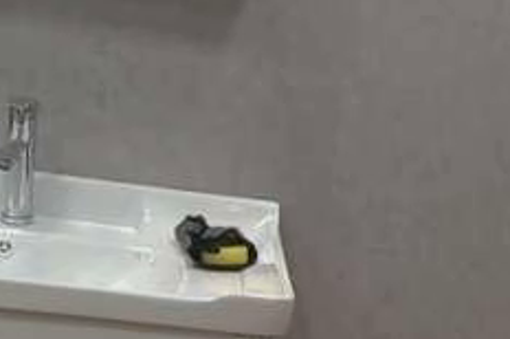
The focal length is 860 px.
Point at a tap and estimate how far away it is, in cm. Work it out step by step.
Position in the image: (18, 155)
Opposite edges: (13, 225), (16, 100)
Size in the image = sqrt((16 - 13)^2 + (225 - 100)^2) = 125 px
Actual size: about 19.3 cm
Distance from the camera = focal length * actual size / size in the image = 860 * 19.3 / 125 = 132.8 cm
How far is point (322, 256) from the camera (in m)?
1.485
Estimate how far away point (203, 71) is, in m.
1.386
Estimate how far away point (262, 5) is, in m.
1.375
